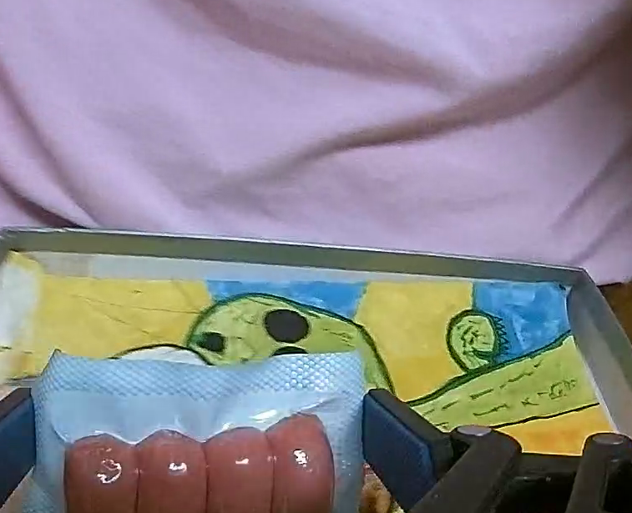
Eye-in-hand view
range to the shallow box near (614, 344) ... 33.9 centimeters.
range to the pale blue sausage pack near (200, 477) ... 12.2 centimeters.
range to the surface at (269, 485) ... 12.4 centimeters.
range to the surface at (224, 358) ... 31.5 centimeters.
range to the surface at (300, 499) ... 12.4 centimeters.
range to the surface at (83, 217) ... 32.3 centimeters.
